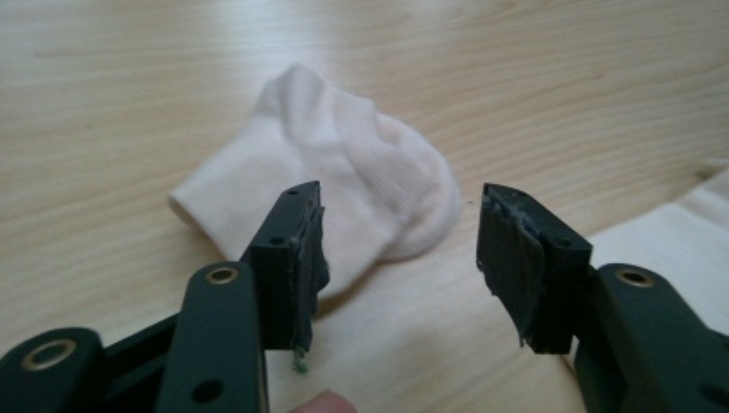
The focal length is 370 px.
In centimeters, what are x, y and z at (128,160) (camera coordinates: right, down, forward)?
(-9.7, -1.9, 15.2)

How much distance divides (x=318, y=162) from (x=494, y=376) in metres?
0.093

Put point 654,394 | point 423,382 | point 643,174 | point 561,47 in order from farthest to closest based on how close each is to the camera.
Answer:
point 561,47 → point 643,174 → point 423,382 → point 654,394

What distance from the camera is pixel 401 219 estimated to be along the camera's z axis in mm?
132

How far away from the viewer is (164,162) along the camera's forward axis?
15.3cm

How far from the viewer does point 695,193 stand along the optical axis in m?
0.173

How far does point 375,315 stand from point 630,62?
0.254m

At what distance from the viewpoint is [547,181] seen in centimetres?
17.3

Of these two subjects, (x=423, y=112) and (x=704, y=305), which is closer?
(x=704, y=305)

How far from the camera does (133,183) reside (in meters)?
0.146

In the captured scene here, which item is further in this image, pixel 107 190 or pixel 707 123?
pixel 707 123

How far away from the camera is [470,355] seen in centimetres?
12.1

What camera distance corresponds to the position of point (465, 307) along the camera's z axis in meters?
0.130

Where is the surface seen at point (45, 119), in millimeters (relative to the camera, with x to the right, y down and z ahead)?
(-138, -38, 160)

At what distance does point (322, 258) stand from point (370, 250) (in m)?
0.033

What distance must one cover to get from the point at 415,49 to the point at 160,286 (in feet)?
0.620

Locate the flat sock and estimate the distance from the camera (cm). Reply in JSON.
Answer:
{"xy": [678, 233], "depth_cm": 15.9}

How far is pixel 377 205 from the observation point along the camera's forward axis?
0.133 meters
